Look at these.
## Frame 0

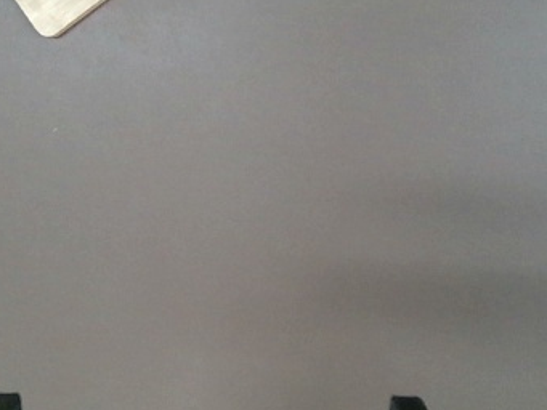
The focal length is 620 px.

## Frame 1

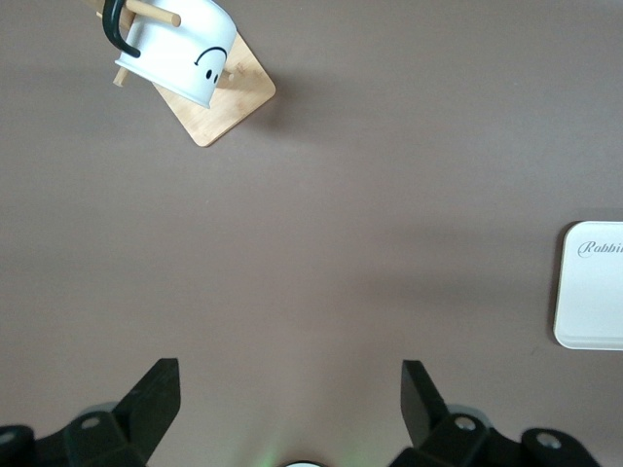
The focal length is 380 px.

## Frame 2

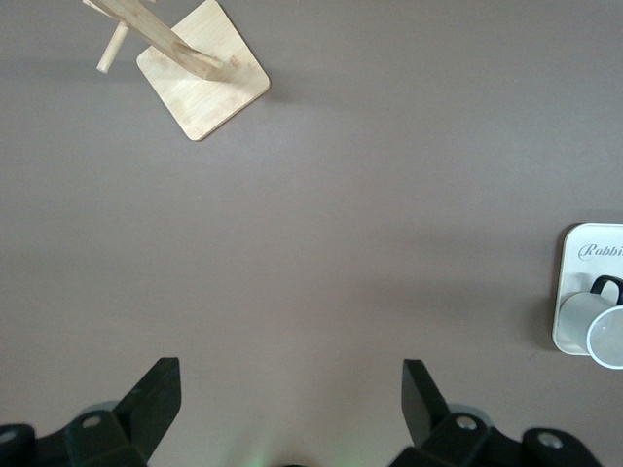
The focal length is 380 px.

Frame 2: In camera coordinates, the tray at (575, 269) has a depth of six hundred five millimetres.
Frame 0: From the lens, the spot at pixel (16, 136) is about six hundred twenty-six millimetres away.
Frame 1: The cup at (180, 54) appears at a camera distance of three hundred thirty-nine millimetres.
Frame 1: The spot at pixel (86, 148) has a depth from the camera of six hundred forty-nine millimetres.
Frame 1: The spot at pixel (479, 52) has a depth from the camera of five hundred eighty-five millimetres.
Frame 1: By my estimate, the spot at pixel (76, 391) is seven hundred twenty-six millimetres from the camera.
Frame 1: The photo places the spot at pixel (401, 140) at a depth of six hundred fifteen millimetres.
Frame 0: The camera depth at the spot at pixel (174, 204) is six hundred thirty-four millimetres.
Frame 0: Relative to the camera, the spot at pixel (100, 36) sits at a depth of six hundred eight millimetres.
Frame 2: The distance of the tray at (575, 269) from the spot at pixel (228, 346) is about five hundred ninety-eight millimetres.
